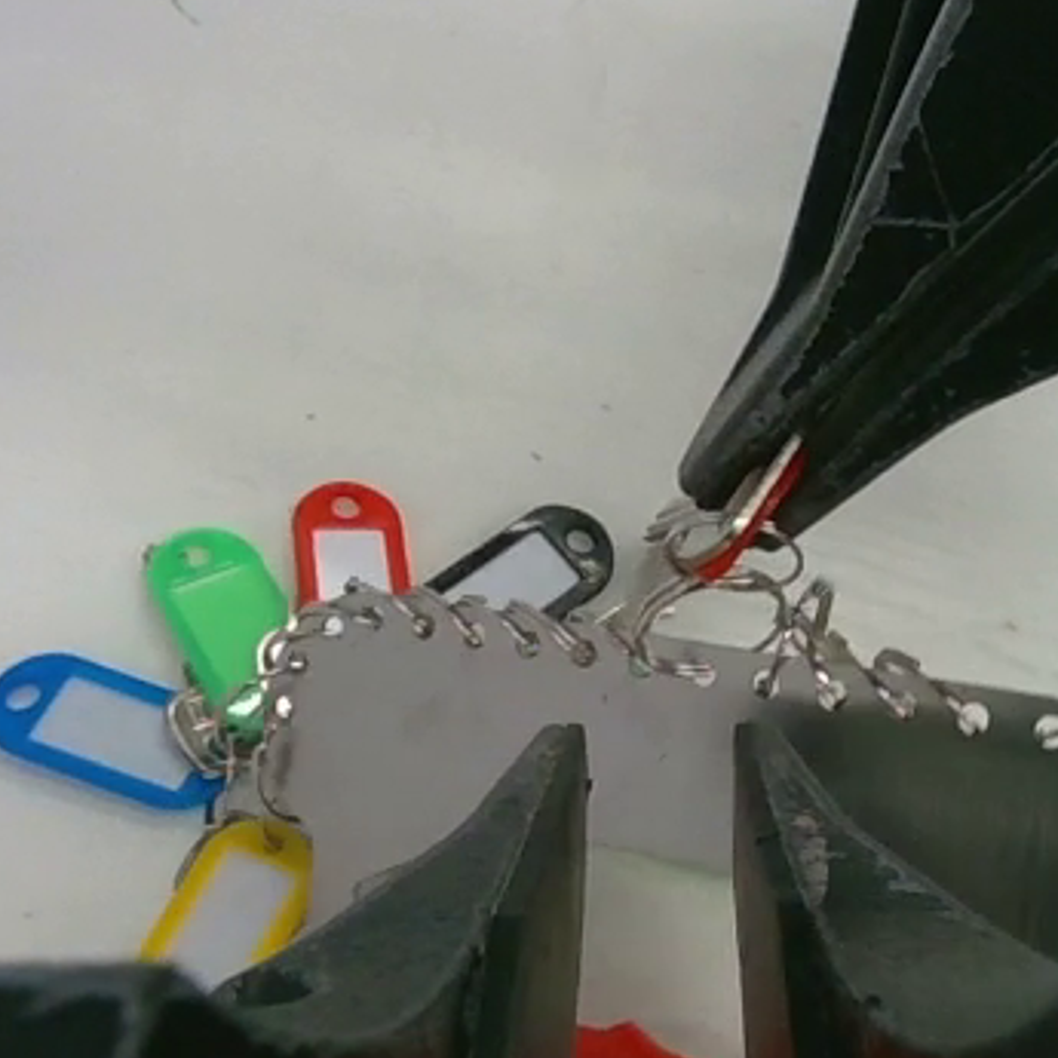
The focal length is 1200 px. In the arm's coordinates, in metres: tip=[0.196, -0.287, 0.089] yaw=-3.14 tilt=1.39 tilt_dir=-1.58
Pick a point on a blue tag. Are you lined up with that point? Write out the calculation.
Blue tag: pixel (87, 719)
Going straight down, the gripper lands at: (648, 823)
Offset right in the picture: about -0.104 m
Offset up in the picture: about 0.033 m
Picture right, in the arm's axes = (cos(yaw), sin(yaw)) = (cos(-3.14), sin(-3.14)) = (-1.000, -0.002)
Picture up, in the arm's axes = (-sin(yaw), cos(yaw)) = (0.002, -1.000)
Move = offset right * picture right + offset up * picture up = -0.104 * (-1.000, -0.002) + 0.033 * (0.002, -1.000) = (0.104, -0.033) m
New position = tip + move = (0.196, -0.287) + (0.104, -0.033) = (0.300, -0.320) m
Length of the move = sqrt(0.104^2 + (-0.033)^2) = 0.109 m
Lined up (within 0.02 m)? 0.109 >= 0.02, so no
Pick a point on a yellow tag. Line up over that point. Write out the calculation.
Yellow tag: pixel (237, 909)
Going straight down, the gripper lands at: (648, 823)
Offset right in the picture: about -0.071 m
Offset up in the picture: about -0.002 m
Picture right, in the arm's axes = (cos(yaw), sin(yaw)) = (cos(-3.14), sin(-3.14)) = (-1.000, -0.002)
Picture up, in the arm's axes = (-sin(yaw), cos(yaw)) = (0.002, -1.000)
Move = offset right * picture right + offset up * picture up = -0.071 * (-1.000, -0.002) + (-0.002) * (0.002, -1.000) = (0.071, 0.002) m
New position = tip + move = (0.196, -0.287) + (0.071, 0.002) = (0.267, -0.285) m
Length of the move = sqrt(0.071^2 + 0.002^2) = 0.071 m
Lined up before the move (within 0.02 m)? 0.071 >= 0.02, so no
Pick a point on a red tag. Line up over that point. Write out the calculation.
Red tag: pixel (345, 525)
Going straight down, the gripper lands at: (648, 823)
Offset right in the picture: about -0.061 m
Offset up in the picture: about 0.077 m
Picture right, in the arm's axes = (cos(yaw), sin(yaw)) = (cos(-3.14), sin(-3.14)) = (-1.000, -0.002)
Picture up, in the arm's axes = (-sin(yaw), cos(yaw)) = (0.002, -1.000)
Move = offset right * picture right + offset up * picture up = -0.061 * (-1.000, -0.002) + 0.077 * (0.002, -1.000) = (0.061, -0.077) m
New position = tip + move = (0.196, -0.287) + (0.061, -0.077) = (0.257, -0.364) m
Length of the move = sqrt(0.061^2 + (-0.077)^2) = 0.098 m
Lined up before the move (within 0.02 m)? 0.098 >= 0.02, so no
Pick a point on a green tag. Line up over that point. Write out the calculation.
Green tag: pixel (216, 593)
Going straight down, the gripper lands at: (648, 823)
Offset right in the picture: about -0.083 m
Offset up in the picture: about 0.058 m
Picture right, in the arm's axes = (cos(yaw), sin(yaw)) = (cos(-3.14), sin(-3.14)) = (-1.000, -0.002)
Picture up, in the arm's axes = (-sin(yaw), cos(yaw)) = (0.002, -1.000)
Move = offset right * picture right + offset up * picture up = -0.083 * (-1.000, -0.002) + 0.058 * (0.002, -1.000) = (0.083, -0.058) m
New position = tip + move = (0.196, -0.287) + (0.083, -0.058) = (0.279, -0.345) m
Length of the move = sqrt(0.083^2 + (-0.058)^2) = 0.101 m
Lined up before the move (within 0.02 m)? 0.101 >= 0.02, so no
